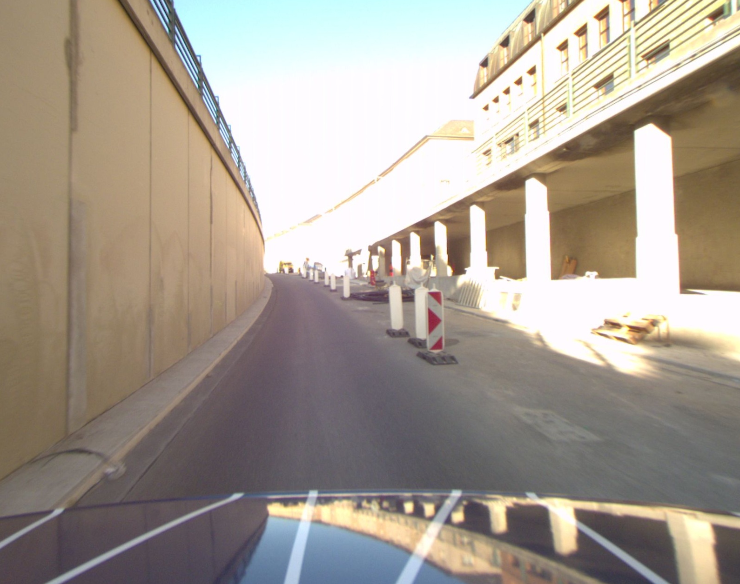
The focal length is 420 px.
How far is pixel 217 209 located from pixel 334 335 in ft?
14.4

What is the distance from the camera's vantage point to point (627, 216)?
1631 cm

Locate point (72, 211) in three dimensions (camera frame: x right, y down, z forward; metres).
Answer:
(-2.84, -0.76, 3.65)

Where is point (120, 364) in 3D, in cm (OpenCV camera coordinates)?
(-296, 85, 464)

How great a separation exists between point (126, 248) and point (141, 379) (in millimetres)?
1760

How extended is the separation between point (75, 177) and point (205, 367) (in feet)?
13.8

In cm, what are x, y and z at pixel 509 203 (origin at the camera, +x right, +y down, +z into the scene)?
(533, -356, 1772)

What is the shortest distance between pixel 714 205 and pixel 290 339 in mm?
12335

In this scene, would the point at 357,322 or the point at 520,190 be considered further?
the point at 520,190

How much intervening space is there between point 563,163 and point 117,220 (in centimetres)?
1077

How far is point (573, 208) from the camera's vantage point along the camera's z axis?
19.1 meters

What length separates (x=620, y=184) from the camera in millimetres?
14855

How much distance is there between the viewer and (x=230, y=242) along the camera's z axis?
39.4ft

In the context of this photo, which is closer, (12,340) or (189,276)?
(12,340)

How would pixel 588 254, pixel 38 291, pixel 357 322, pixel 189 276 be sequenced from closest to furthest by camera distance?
1. pixel 38 291
2. pixel 189 276
3. pixel 357 322
4. pixel 588 254

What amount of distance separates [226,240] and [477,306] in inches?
363

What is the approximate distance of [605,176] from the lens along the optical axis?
45.0 ft

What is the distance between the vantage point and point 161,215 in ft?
19.6

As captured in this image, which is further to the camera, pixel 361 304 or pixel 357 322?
pixel 361 304

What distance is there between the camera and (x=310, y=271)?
4955cm

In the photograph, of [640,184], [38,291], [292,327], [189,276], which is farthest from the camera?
[292,327]

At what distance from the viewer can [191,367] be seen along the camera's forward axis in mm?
7117

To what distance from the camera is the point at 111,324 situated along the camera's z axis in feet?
14.5
